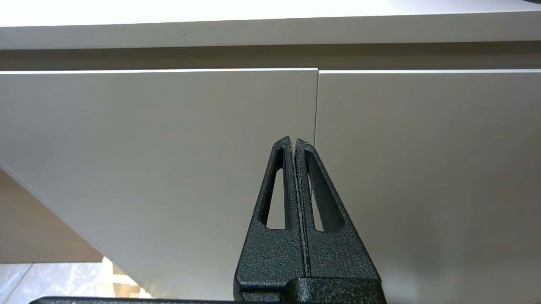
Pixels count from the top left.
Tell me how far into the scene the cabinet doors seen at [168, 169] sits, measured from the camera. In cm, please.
39.7 centimetres
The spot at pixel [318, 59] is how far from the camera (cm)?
26.7 centimetres
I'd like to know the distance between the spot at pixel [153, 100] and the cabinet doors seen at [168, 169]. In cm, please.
11.8 centimetres
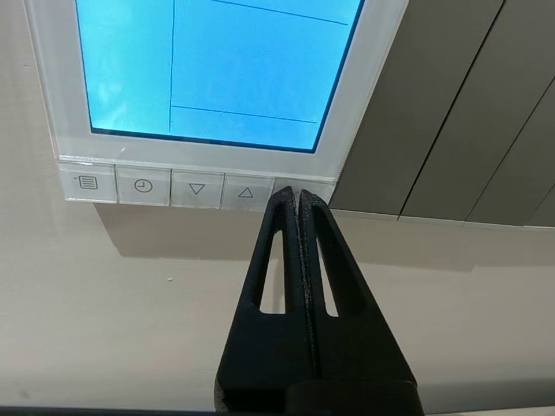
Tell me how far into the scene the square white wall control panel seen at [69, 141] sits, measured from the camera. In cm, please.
10.1 centimetres
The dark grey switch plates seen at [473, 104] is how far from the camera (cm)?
11.6 centimetres
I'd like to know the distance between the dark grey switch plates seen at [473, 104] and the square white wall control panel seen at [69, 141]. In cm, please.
11.9 centimetres
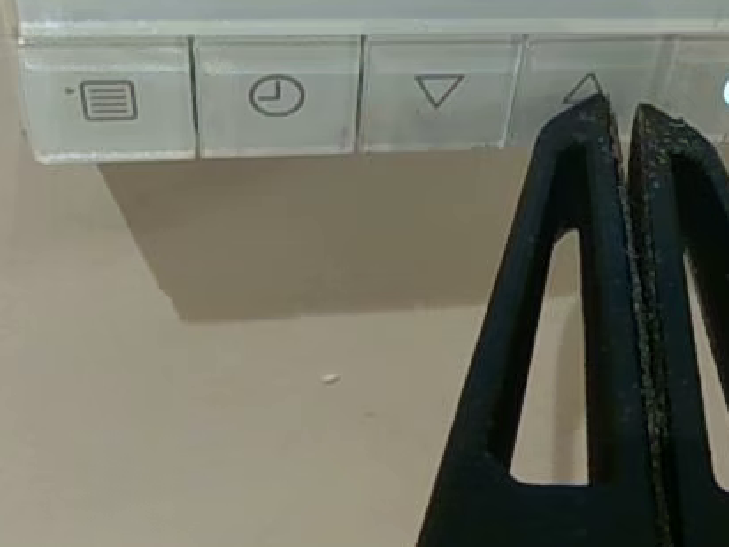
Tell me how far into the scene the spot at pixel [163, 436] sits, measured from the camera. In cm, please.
18.0 centimetres
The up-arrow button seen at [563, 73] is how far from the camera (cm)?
11.6 centimetres
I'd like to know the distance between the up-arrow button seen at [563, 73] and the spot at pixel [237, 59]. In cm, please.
3.3 centimetres
